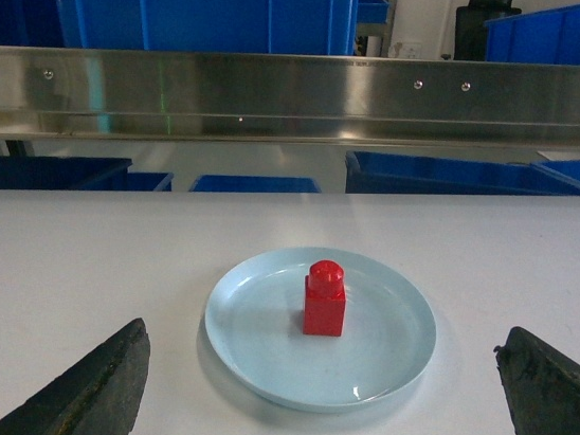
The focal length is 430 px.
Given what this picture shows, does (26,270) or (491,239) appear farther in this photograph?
(491,239)

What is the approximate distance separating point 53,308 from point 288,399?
22.7 centimetres

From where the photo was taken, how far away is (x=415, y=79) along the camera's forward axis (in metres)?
0.49

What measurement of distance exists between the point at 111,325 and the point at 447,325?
0.922 feet

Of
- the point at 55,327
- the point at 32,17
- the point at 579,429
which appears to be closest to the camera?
the point at 579,429

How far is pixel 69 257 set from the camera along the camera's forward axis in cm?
42.9

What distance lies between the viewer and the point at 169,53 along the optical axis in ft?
1.50

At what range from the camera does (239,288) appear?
1.256ft

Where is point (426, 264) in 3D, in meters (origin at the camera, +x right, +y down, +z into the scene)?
(0.143, 0.049, 0.444)

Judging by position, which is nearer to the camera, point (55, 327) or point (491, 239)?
point (55, 327)

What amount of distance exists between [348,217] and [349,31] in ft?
0.70

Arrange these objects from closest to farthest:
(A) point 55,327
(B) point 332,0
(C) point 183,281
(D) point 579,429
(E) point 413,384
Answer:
(D) point 579,429, (E) point 413,384, (A) point 55,327, (C) point 183,281, (B) point 332,0

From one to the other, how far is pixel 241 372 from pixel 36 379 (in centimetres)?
14.5

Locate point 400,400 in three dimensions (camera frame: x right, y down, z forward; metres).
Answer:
(0.076, 0.126, 0.285)

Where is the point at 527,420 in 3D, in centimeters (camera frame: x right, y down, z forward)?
(5.0, 4.3, 8.7)

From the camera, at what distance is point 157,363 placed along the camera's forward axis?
1.008 feet

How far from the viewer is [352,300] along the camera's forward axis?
37.6cm

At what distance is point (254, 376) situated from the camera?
298mm

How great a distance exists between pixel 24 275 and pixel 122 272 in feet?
0.30

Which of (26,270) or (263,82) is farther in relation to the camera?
(263,82)

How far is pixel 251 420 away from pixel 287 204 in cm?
32.6

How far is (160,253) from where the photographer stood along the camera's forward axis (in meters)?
0.44

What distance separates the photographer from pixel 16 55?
17.87 inches
